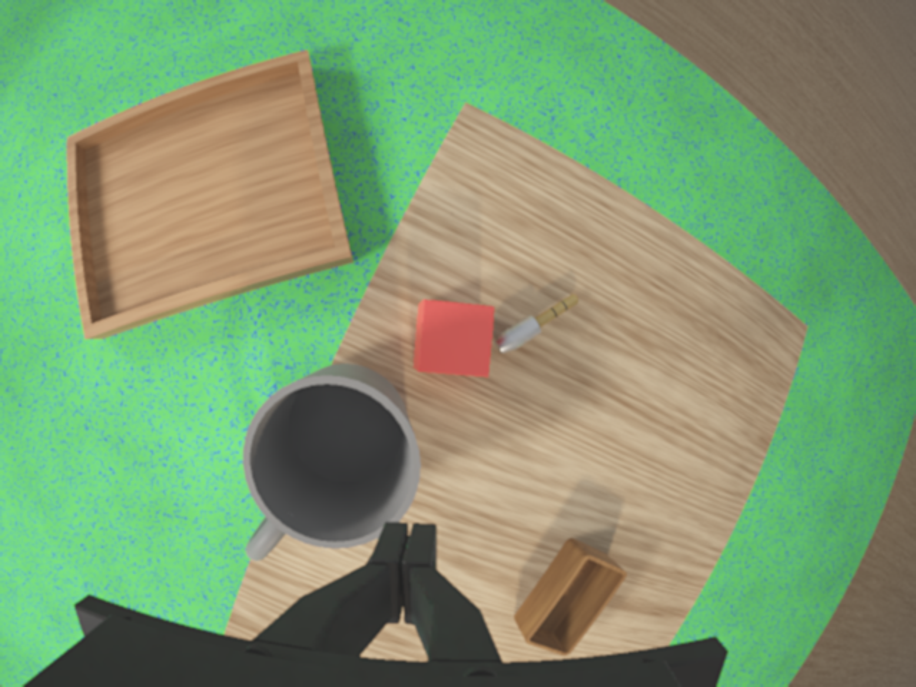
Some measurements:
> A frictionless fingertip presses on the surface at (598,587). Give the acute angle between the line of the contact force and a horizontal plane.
0°
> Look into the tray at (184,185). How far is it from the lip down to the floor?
1.3 cm
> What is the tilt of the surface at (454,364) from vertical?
90°
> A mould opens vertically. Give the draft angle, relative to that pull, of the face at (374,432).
90°
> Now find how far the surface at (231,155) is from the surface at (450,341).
16.4 cm
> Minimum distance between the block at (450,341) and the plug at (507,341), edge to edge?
0.8 cm
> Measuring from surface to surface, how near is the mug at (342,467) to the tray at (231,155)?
5.1 cm
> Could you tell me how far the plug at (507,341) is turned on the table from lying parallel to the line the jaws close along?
32°
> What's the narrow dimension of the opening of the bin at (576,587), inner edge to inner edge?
3.1 cm
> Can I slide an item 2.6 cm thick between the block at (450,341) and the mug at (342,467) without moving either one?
no
